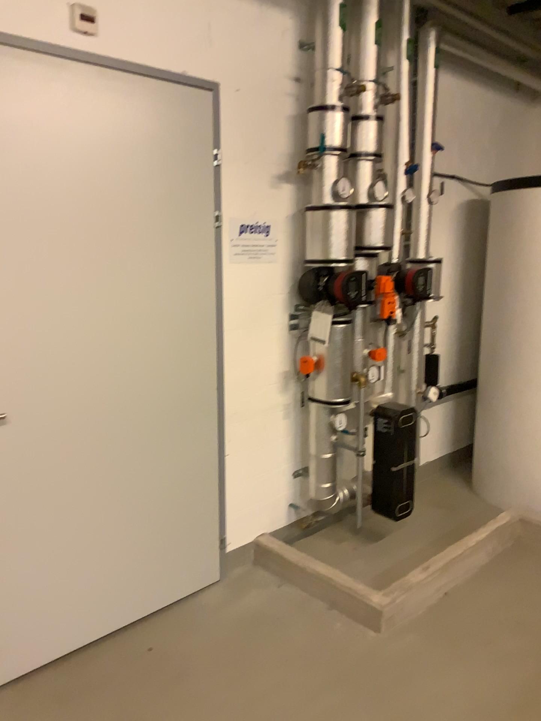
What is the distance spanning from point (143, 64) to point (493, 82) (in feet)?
9.34

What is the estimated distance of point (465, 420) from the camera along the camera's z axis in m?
4.38

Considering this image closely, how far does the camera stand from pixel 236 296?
275 cm

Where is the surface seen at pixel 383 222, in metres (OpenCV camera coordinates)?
(0.56, -0.64, 2.95)

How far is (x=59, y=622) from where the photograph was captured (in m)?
2.31

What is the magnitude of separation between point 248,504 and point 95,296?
1343mm

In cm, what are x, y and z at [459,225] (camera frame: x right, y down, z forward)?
(129, -86, 406)

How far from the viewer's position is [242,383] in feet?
9.31

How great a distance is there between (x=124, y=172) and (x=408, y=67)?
1882 millimetres

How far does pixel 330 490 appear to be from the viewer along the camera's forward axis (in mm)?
3131

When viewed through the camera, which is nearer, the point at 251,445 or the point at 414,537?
the point at 251,445

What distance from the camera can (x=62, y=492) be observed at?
2.25 m

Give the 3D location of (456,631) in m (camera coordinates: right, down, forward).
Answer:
(0.78, 1.16, 2.50)

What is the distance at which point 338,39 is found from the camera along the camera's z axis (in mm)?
2668

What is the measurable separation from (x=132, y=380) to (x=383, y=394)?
1.47 m

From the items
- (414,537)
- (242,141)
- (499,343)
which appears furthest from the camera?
(499,343)

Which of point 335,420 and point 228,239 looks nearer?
point 228,239

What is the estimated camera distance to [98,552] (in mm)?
2391

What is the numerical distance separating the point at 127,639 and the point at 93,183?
5.98 ft

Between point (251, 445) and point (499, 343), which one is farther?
point (499, 343)

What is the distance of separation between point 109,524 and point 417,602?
1379 millimetres

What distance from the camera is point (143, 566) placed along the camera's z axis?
101 inches

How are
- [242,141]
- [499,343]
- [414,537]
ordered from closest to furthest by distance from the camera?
[242,141]
[414,537]
[499,343]
